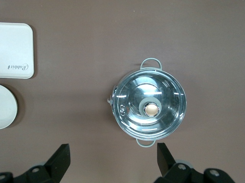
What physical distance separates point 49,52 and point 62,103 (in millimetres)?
218

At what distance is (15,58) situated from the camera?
1.979ft

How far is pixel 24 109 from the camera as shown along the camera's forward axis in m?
0.635

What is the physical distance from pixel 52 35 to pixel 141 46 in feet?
1.187

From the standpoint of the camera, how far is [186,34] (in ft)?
1.895

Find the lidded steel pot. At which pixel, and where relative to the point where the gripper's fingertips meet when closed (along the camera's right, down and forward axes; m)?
(150,107), offset (0.090, -0.013, 0.271)

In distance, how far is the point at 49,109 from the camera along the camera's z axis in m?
0.631

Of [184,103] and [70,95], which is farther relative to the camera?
[70,95]

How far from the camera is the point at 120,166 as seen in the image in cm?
65.4

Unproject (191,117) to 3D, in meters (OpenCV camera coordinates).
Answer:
(0.287, 0.109, 0.618)

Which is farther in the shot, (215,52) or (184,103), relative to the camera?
(215,52)

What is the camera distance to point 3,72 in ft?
2.005

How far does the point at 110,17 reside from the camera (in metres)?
0.578

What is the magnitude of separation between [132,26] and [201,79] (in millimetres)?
353

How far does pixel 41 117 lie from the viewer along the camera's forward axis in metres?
0.637

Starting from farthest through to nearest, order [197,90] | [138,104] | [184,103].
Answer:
[197,90] → [138,104] → [184,103]

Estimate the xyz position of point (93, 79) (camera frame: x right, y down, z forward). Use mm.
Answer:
(-121, -51, 611)

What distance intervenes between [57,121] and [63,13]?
445 millimetres
